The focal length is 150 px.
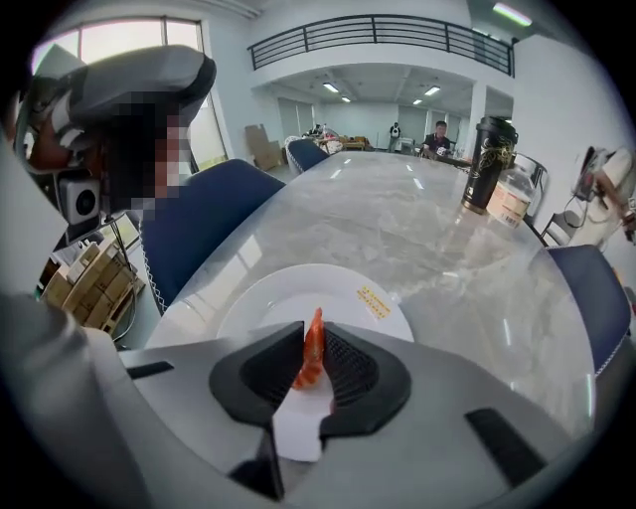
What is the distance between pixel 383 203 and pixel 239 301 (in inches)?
10.62

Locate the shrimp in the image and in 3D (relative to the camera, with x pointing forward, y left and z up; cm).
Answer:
[313,355], at (9.4, 0.2, -7.4)

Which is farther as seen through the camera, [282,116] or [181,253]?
[282,116]

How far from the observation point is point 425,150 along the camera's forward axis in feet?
5.483

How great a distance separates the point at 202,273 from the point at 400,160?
2.522ft

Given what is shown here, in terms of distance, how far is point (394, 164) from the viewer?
19.12 inches

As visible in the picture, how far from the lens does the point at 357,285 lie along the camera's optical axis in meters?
0.133

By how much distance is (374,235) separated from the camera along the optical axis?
19.3cm

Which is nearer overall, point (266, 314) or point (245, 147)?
point (266, 314)

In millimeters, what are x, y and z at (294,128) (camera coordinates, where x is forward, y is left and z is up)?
(4456, 764, 4398)

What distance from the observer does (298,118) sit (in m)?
4.313

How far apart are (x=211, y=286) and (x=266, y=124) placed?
17.246 feet

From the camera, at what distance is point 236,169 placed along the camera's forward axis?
0.946 feet

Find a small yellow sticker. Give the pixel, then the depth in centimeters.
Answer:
(375, 301), 12.2 centimeters

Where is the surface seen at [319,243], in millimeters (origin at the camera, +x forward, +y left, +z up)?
(195, -5, 11)

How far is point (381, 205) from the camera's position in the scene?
0.250 metres

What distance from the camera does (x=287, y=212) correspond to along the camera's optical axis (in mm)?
267

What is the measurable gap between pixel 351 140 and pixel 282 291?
19.755 ft

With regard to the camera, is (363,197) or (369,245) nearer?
(369,245)

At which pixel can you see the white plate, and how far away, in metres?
(289, 295), 0.143 metres
